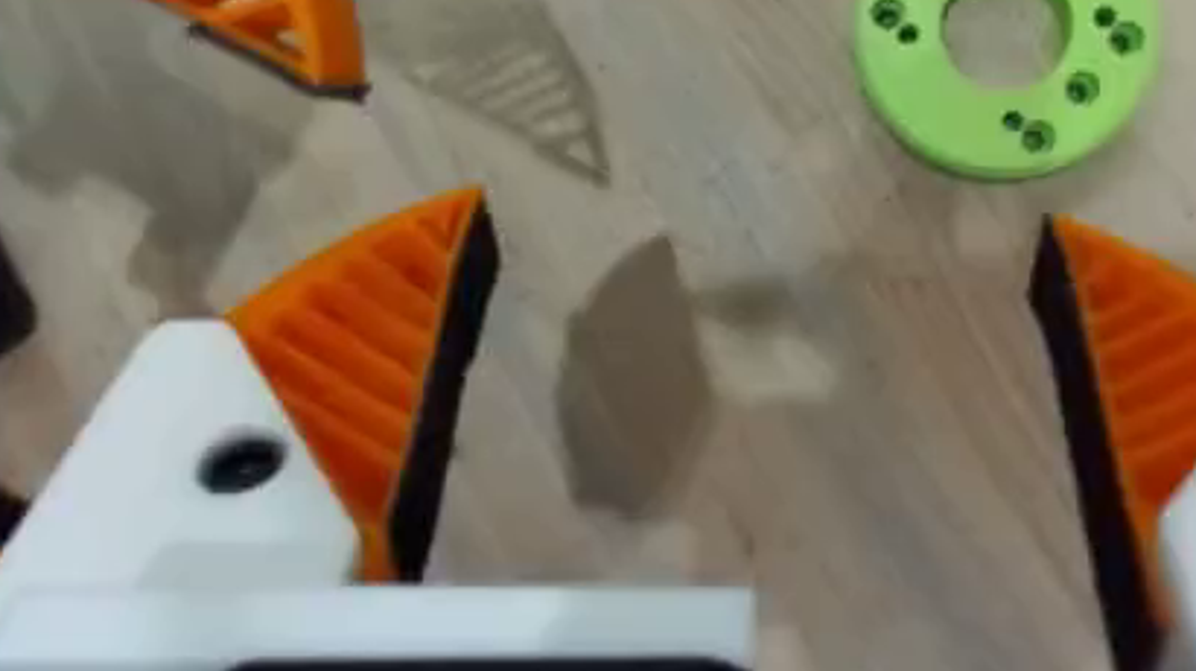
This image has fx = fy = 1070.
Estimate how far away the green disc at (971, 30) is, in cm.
30.7
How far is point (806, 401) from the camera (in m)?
0.33
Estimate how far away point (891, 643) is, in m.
0.32
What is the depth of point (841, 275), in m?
0.33
